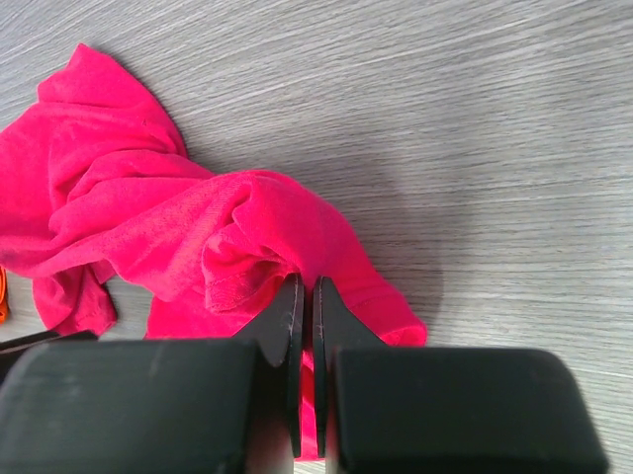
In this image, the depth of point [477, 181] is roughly 7 in.
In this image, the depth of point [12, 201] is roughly 11 in.
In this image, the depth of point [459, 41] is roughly 7 in.
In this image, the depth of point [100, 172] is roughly 10 in.
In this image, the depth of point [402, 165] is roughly 8 in.
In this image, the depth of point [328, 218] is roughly 6 in.
